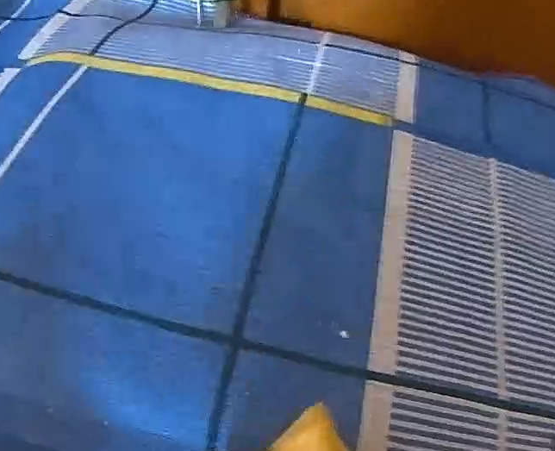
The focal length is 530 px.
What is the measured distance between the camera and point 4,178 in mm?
166

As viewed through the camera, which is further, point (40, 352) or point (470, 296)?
point (470, 296)

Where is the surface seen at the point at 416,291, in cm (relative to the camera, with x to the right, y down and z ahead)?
(4.3, 2.0, 15.9)

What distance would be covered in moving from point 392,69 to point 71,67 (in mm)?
140

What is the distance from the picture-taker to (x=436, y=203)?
0.601 feet

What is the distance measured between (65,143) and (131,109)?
29 millimetres

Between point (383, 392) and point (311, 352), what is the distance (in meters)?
0.023

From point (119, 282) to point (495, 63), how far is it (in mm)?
228

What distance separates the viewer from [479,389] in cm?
14.0

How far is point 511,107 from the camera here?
0.743 feet

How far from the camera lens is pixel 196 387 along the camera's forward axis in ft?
0.429

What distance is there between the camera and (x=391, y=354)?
0.144 m

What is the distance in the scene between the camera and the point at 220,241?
16.1cm

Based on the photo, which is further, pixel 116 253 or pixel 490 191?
pixel 490 191

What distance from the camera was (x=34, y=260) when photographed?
0.482 ft

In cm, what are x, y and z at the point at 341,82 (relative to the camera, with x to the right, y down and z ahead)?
(2.6, -6.2, 22.1)

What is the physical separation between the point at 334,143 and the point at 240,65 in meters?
0.058

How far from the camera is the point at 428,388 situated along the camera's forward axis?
5.47 inches

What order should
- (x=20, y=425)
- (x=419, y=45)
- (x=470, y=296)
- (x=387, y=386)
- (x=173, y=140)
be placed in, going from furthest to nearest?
(x=419, y=45), (x=173, y=140), (x=470, y=296), (x=387, y=386), (x=20, y=425)

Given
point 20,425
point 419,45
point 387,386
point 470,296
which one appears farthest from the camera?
point 419,45

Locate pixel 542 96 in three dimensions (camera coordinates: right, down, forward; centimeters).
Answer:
(13.3, -7.2, 24.4)

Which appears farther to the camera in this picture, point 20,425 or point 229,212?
point 229,212

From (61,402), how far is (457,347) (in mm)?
113
